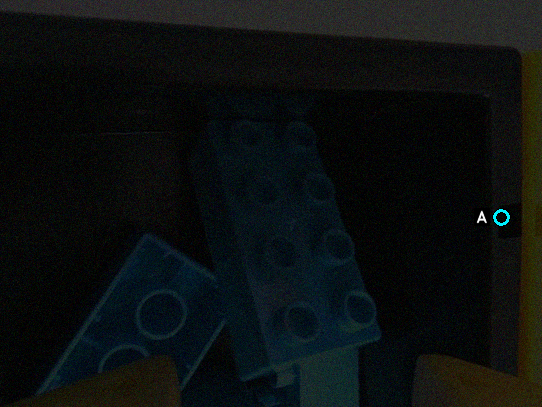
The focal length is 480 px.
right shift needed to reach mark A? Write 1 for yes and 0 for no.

1

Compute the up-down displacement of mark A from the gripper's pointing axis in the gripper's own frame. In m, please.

0.028 up

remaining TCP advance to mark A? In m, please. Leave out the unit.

0.016

